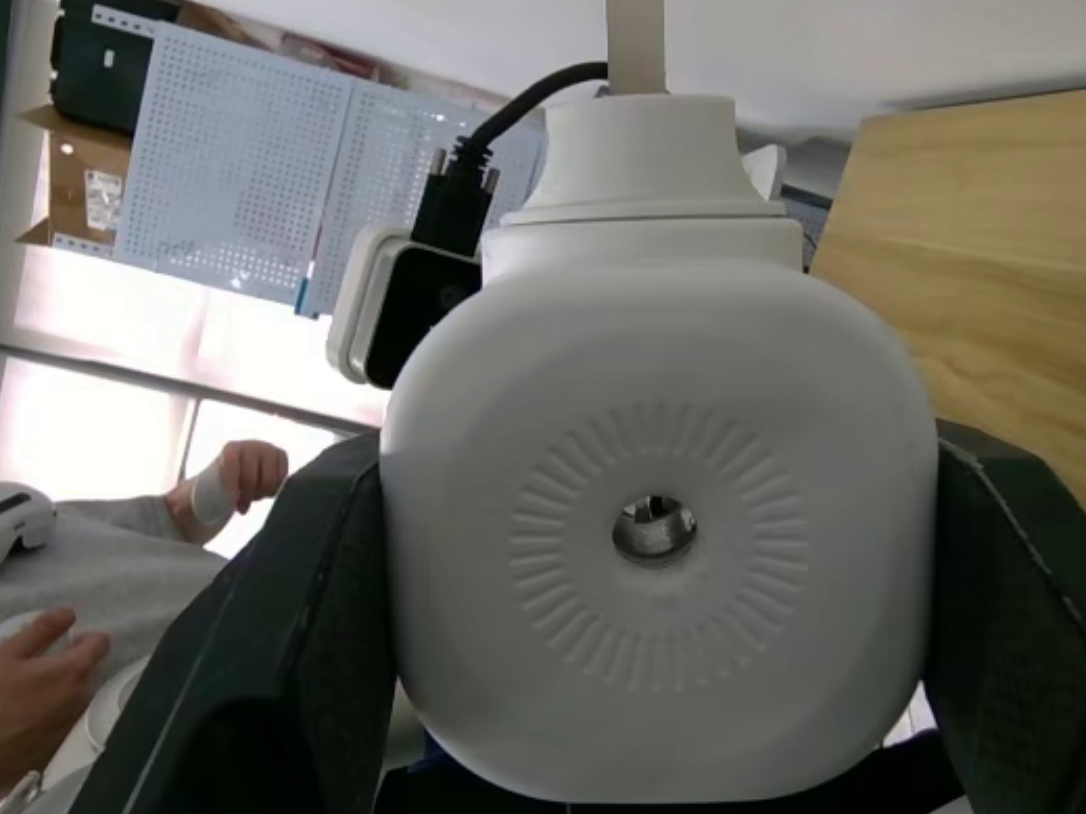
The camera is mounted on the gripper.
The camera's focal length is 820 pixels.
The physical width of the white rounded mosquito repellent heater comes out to 55 millimeters.
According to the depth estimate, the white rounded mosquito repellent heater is 80 millimeters from the camera.
